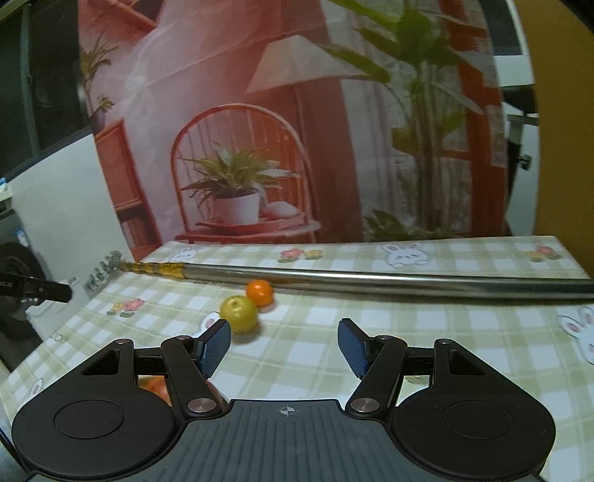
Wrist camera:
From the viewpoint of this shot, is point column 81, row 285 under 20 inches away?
No

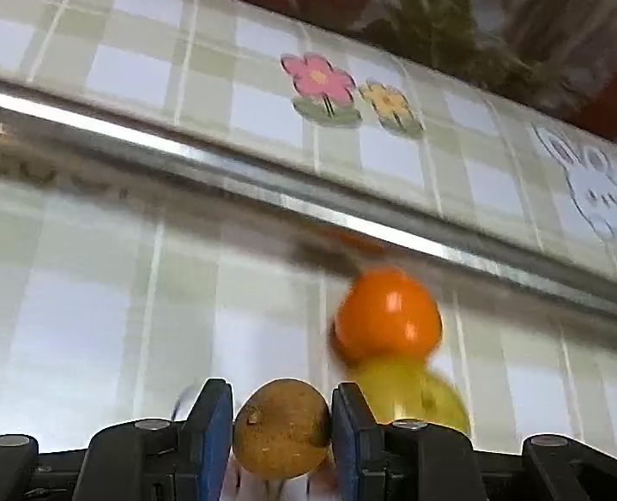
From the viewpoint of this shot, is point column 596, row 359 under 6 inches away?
No

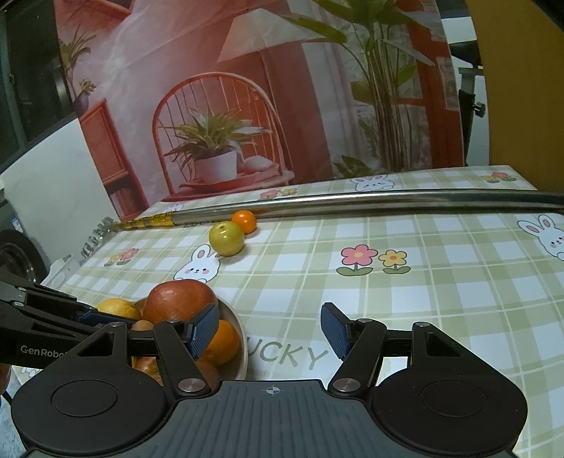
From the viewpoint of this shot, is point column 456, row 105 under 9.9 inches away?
No

